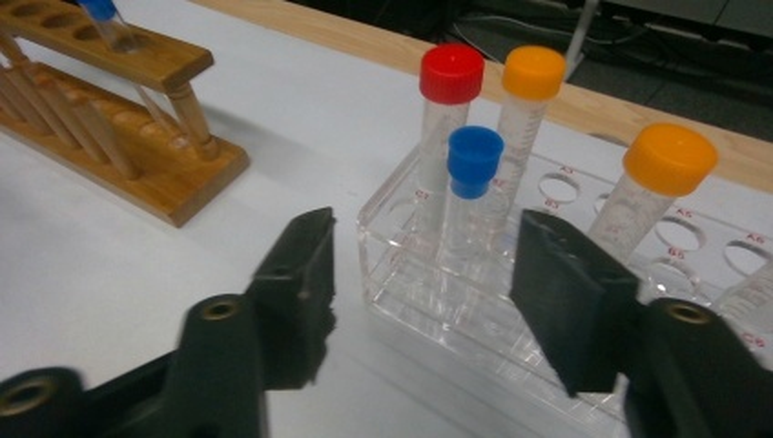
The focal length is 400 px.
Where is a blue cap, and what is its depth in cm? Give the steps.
Location: (476, 145)
Edge pixels: (475, 126), (475, 198)
Span in the image = 198 - 126 = 72 px
Actual span ~ 2.3 cm
Depth = focal length * actual span / span in the image = 400 * 2.3 / 72 = 12.8 cm
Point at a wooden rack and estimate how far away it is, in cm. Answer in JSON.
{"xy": [168, 168], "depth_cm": 25.8}
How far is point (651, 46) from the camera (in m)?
1.61
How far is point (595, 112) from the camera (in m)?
0.35
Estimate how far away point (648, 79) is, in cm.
146.4
